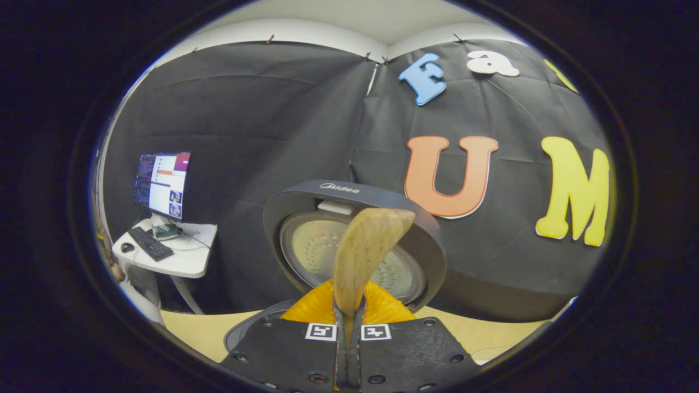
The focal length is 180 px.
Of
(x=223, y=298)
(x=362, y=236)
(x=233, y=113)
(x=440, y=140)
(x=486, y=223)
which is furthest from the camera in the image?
(x=223, y=298)

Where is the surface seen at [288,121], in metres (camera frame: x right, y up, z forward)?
(-0.309, 0.554, 0.808)

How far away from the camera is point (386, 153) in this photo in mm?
774

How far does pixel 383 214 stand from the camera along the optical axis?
88 millimetres

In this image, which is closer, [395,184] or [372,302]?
[372,302]

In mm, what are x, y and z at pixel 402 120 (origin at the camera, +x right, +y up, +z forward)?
(262, 491, 714)

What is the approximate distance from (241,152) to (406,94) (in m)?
0.923

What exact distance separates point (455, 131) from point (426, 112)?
0.196m

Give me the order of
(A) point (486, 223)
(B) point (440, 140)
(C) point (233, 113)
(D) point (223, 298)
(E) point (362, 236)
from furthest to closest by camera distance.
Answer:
1. (D) point (223, 298)
2. (C) point (233, 113)
3. (B) point (440, 140)
4. (A) point (486, 223)
5. (E) point (362, 236)

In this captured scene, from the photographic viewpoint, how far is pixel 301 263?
0.721 ft

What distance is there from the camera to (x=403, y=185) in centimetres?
68.6

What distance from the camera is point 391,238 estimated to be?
3.46 inches

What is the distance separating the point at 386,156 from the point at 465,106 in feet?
1.467

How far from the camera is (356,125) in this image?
0.961 metres

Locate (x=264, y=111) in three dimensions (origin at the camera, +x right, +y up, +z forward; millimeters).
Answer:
(-433, 610, 737)

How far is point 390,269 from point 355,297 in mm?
78

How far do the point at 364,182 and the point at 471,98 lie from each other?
673 mm

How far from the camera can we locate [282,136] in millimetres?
837

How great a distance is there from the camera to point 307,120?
0.825m

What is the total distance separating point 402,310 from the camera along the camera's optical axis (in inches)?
3.41

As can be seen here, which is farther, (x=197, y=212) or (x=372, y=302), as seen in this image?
(x=197, y=212)

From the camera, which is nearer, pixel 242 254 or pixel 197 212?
pixel 197 212

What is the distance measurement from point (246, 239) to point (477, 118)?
4.110 ft
